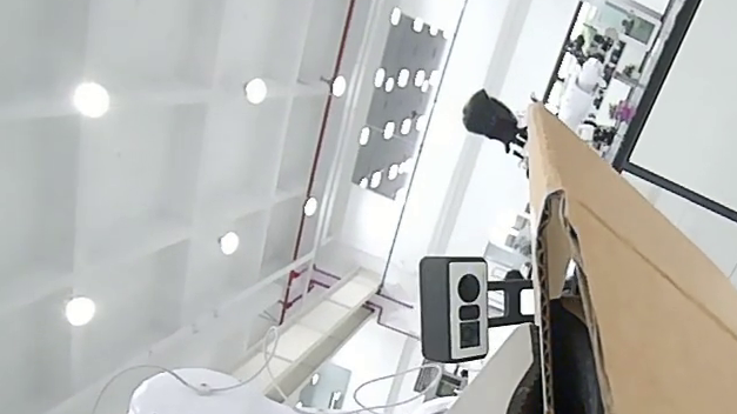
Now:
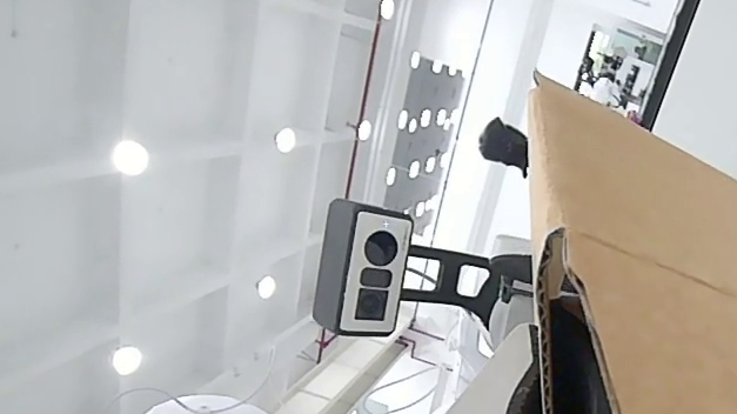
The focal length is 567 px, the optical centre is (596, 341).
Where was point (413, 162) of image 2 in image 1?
[388, 123]
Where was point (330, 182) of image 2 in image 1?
[301, 138]
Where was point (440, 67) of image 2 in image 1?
[421, 26]
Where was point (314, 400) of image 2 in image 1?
[276, 362]
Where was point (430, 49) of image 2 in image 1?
[412, 7]
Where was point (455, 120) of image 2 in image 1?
[434, 82]
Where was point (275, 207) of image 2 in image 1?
[242, 160]
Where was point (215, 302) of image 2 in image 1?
[175, 256]
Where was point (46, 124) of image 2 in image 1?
[4, 59]
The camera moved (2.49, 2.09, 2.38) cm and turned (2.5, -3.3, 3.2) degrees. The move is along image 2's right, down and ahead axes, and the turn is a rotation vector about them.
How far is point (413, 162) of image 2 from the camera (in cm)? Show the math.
Match in image 1: (388, 123)
Lens distortion: small
With the camera's turn undone = (388, 123) rotated by (-2.5, 3.3, -3.2) degrees = (416, 165)
Shift in x = 416 − 413 = 3 px, too small to triangulate
Depth ≈ 669.2 cm
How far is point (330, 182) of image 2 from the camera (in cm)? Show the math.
Match in image 1: (301, 138)
Lens distortion: small
With the camera's turn undone = (301, 138) rotated by (-2.5, 3.3, -3.2) degrees = (335, 186)
Shift in x = 335 − 330 = 5 px, too small to triangulate
Depth ≈ 624.1 cm
